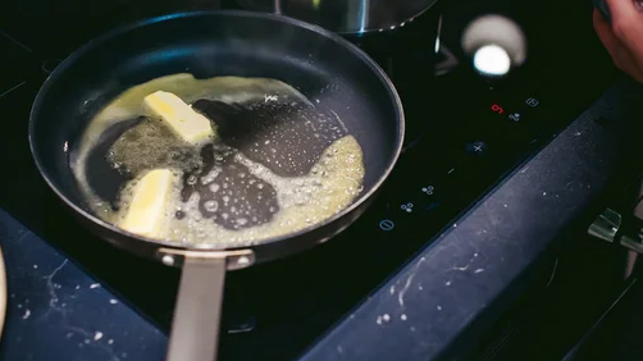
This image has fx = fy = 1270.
Please, the length of the black non-stick pan interior at x=208, y=60 (centimeters)?
Answer:
~24.9 cm.
how far away is the black non-stick pan interior at x=208, y=60 from the camera in this shot
Report lengths in centimeters.
Answer:
~94.5 cm.
How far from the camera would you say the melting butter pat at x=179, y=117 is (centimeters)?
Answer:
~87.1 cm.
How long is it, the melting butter pat at x=179, y=117 (centimeters)?
Answer:
~5.0 cm.
Quick check: how far is the black non-stick pan interior at x=208, y=60 from the melting butter pat at x=179, y=117 (centimeters)?
Answer:
~8.8 cm.
